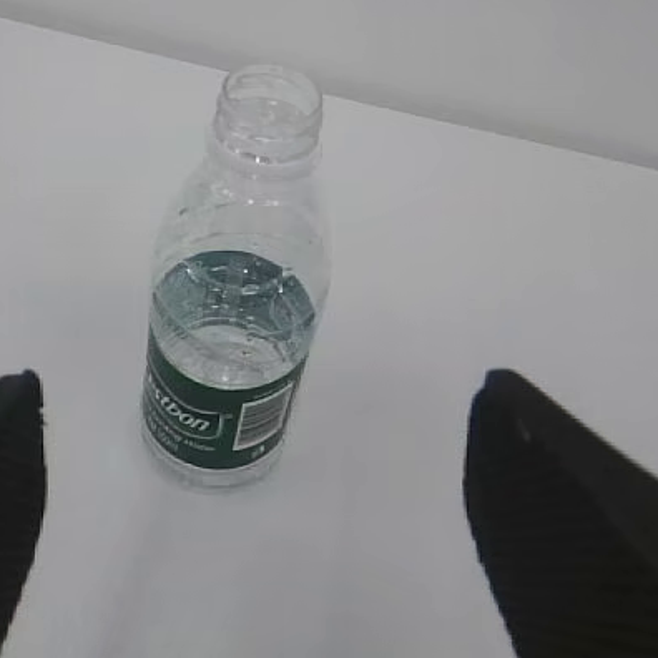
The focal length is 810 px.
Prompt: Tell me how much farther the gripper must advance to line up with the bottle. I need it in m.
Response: 0.124

